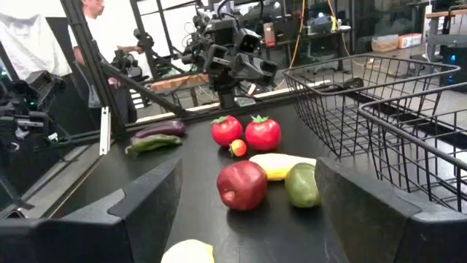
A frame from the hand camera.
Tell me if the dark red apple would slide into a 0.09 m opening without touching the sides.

Yep.

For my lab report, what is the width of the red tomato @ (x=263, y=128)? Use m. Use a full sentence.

In reality, the red tomato @ (x=263, y=128) is 0.07 m wide.

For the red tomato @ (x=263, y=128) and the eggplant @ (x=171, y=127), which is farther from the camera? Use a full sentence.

As for the red tomato @ (x=263, y=128) and the eggplant @ (x=171, y=127), the farther away is the eggplant.

